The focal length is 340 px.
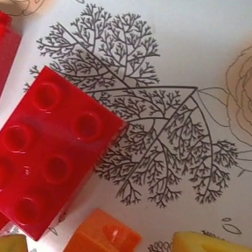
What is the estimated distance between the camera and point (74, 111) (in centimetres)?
10.7

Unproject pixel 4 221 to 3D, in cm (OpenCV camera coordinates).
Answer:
(-4.3, 3.4, 11.7)

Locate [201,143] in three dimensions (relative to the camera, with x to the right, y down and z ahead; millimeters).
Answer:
(26, 6, 122)

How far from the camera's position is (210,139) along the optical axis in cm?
12.2

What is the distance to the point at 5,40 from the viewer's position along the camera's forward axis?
119mm

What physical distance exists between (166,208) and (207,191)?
0.051 ft

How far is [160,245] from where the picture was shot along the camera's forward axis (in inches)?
4.79

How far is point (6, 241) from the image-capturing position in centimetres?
8.2

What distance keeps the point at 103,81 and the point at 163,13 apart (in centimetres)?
3.3

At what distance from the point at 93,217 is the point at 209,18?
8.1cm

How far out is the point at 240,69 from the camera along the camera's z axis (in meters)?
0.122

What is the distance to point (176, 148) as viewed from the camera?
123 millimetres

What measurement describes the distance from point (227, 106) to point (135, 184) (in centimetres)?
4.2

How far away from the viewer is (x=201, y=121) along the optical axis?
12.2cm

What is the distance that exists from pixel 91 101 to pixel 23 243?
0.046 m

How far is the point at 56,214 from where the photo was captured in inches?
4.19

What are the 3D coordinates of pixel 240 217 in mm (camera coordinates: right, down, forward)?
(38, 31, 120)

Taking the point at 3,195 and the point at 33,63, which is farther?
the point at 33,63

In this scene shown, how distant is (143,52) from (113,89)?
0.68 inches
